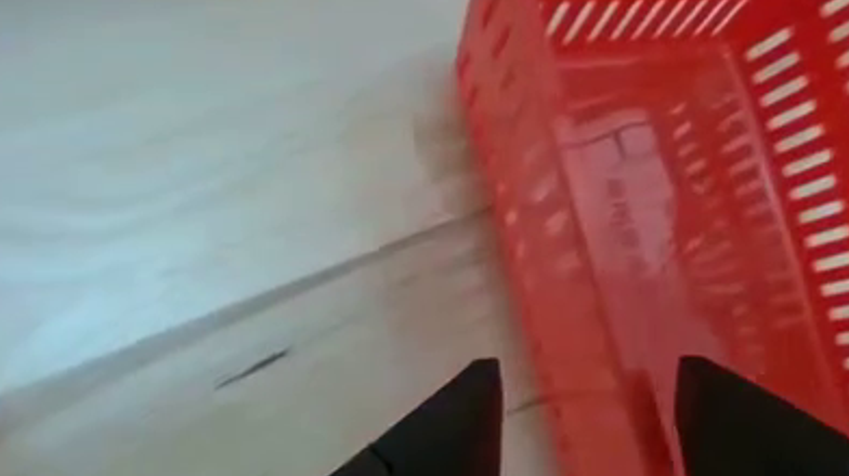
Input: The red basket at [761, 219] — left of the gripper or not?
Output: No
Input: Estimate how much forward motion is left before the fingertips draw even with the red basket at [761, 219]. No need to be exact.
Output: Approximately 9 centimetres
